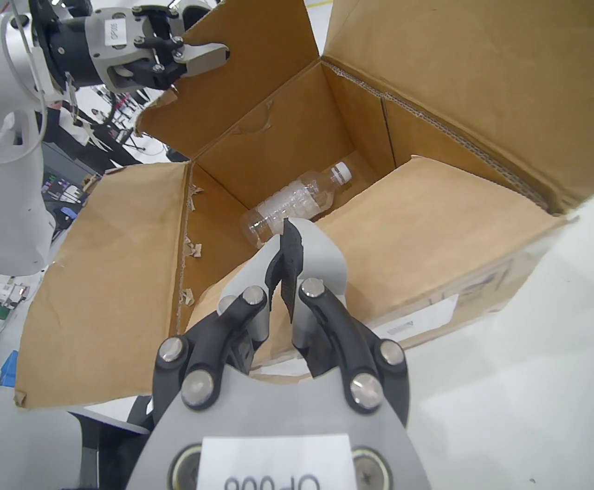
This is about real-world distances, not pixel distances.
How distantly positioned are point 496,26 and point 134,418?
1.179 meters

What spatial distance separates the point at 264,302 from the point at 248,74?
0.270 m

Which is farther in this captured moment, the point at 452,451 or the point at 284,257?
the point at 452,451

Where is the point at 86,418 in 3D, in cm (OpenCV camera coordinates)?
(-42.2, 38.0, 41.9)

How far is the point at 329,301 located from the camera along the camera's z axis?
80mm

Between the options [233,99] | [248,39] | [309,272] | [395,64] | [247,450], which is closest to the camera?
[247,450]

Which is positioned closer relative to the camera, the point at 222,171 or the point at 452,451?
the point at 452,451

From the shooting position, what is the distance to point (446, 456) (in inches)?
6.29

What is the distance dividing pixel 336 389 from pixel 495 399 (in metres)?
0.204

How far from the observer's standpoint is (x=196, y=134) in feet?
0.923

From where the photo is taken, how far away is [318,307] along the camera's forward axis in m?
0.079

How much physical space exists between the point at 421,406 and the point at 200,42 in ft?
1.294

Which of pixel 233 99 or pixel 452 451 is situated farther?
pixel 233 99

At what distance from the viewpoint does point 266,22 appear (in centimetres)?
21.4

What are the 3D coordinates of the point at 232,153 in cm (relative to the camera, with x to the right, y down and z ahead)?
(-8.2, -11.7, 31.6)

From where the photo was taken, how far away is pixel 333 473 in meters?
0.043

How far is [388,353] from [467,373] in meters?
0.183

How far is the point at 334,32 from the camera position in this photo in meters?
0.223

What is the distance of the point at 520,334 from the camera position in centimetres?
16.9

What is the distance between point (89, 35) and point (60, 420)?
1.880 feet

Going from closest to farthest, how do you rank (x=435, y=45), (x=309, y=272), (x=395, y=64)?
1. (x=309, y=272)
2. (x=435, y=45)
3. (x=395, y=64)

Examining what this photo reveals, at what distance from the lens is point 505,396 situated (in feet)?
0.516

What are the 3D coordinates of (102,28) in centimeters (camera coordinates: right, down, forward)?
(-16.3, -18.2, 17.3)
